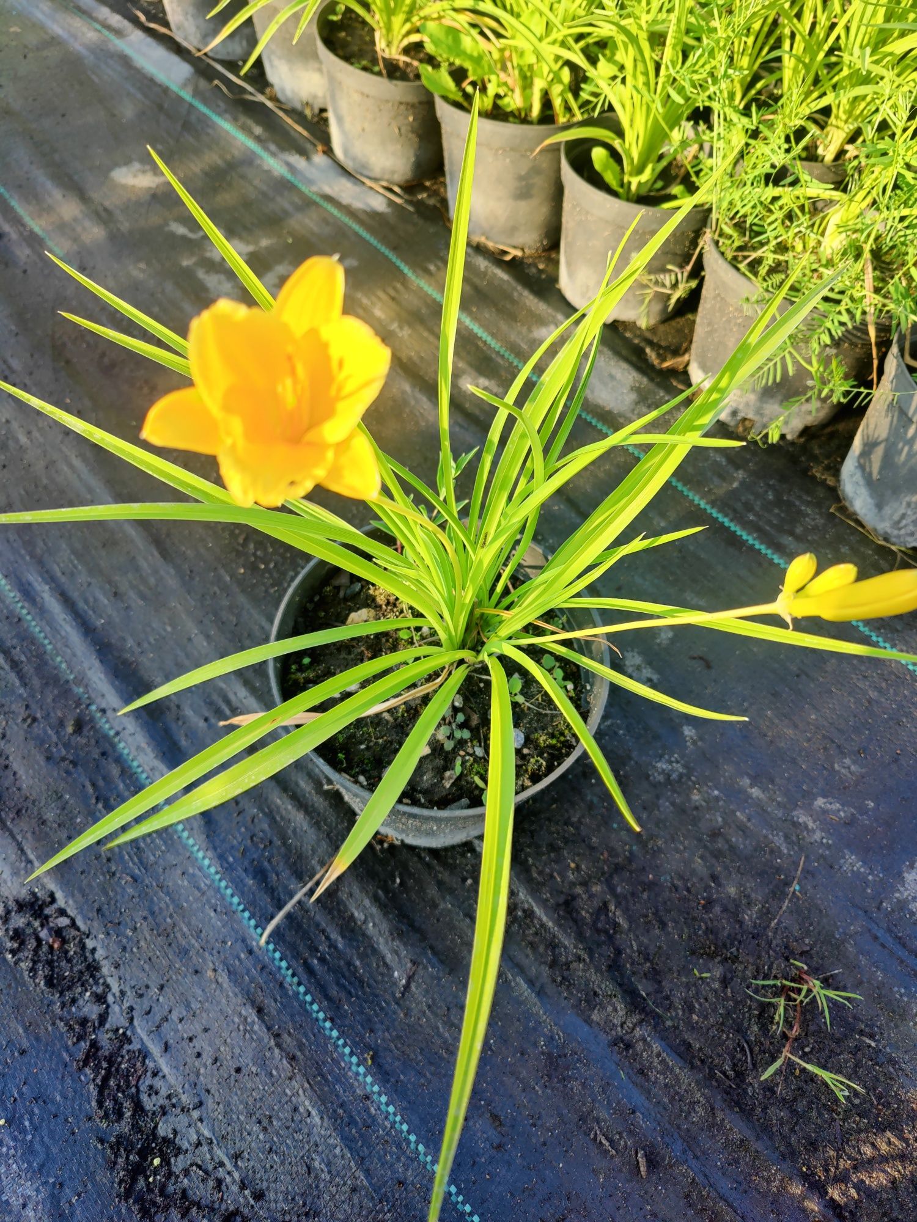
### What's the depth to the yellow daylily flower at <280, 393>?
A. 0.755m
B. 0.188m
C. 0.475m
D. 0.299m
D.

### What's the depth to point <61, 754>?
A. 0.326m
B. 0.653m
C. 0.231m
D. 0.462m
B.

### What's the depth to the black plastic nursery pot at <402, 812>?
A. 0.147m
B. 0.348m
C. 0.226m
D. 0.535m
D.

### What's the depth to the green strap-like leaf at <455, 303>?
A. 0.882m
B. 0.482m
B.

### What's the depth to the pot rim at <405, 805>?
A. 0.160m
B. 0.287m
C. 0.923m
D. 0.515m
D.

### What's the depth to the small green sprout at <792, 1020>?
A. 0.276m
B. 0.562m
B.

